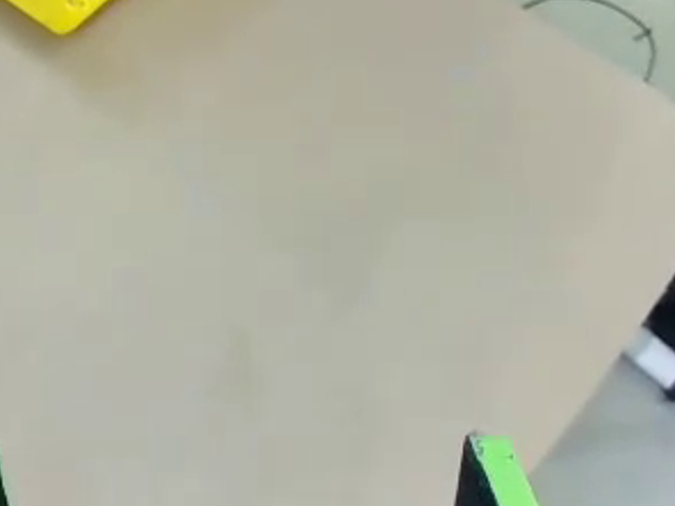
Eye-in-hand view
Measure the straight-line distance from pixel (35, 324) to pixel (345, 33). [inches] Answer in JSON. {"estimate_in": 11.8}
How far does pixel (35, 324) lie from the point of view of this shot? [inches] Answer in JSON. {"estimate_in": 20.1}
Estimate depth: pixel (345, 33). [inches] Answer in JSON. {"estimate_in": 23.3}
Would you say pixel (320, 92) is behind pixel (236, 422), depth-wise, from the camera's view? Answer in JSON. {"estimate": true}
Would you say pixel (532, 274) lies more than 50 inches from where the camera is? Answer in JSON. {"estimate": false}
